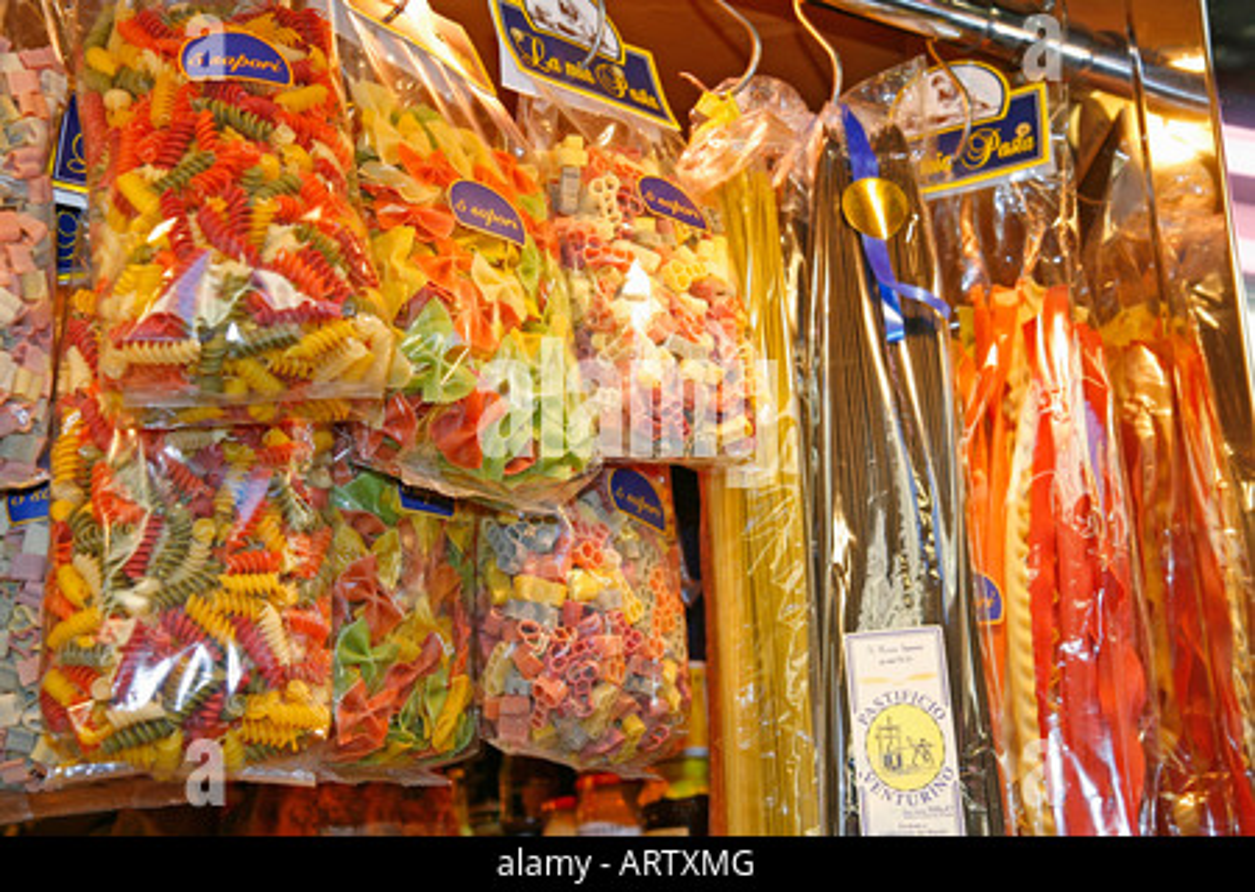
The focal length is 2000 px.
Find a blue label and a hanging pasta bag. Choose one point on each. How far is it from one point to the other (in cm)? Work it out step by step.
Blue label: pixel (991, 146), depth ≈ 141.9 cm
Hanging pasta bag: pixel (185, 592), depth ≈ 107.0 cm
Gap in the image plane ≈ 57.3 cm
Depth gap = 141.9 - 107.0 = 34.9 cm
Distance = √(gap in the image plane² + depth gap²) = √(57.3² + 34.9²) = 67.1 cm
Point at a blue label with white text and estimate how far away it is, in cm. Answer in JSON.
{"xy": [235, 59], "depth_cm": 112.1}
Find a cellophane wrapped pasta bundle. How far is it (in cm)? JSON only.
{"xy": [1044, 500], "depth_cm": 129.0}
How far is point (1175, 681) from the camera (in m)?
1.288
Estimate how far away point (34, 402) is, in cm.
115.5
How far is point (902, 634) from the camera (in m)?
1.241
